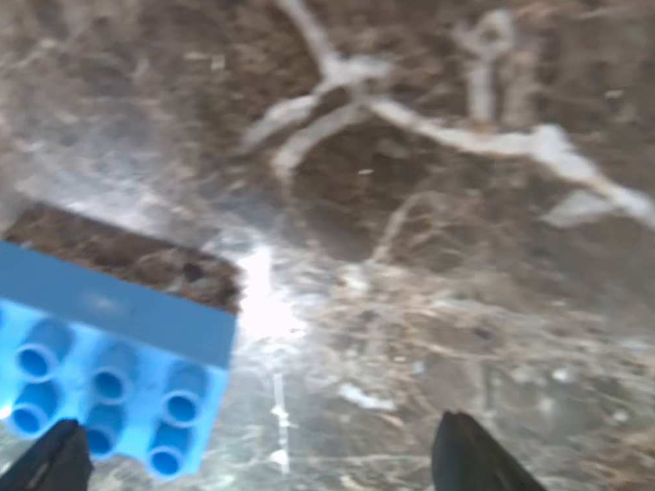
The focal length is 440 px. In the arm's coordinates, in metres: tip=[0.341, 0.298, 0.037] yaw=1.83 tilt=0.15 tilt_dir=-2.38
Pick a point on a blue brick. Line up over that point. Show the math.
Blue brick: pixel (57, 340)
Going straight down, the gripper lands at: (274, 360)
Error right in the image ≈ -0.044 m
Error up in the image ≈ 0.020 m
Image right, in the arm's axes = (cos(yaw), sin(yaw)) = (cos(1.83), sin(1.83)) = (-0.256, 0.967)
Image up, in the arm's axes = (-sin(yaw), cos(yaw)) = (-0.967, -0.256)
Move = error right × image right + error up × image up = -0.044 × (-0.256, 0.967) + 0.020 × (-0.967, -0.256) = (-0.008, -0.048) m
New position = tip + move = (0.341, 0.298) + (-0.008, -0.048) = (0.333, 0.250) m
Distance to move = √((-0.008)² + (-0.048)²) = 0.049 m
Lined up to begin with (within 0.02 m)? 0.049 ≥ 0.02, so no
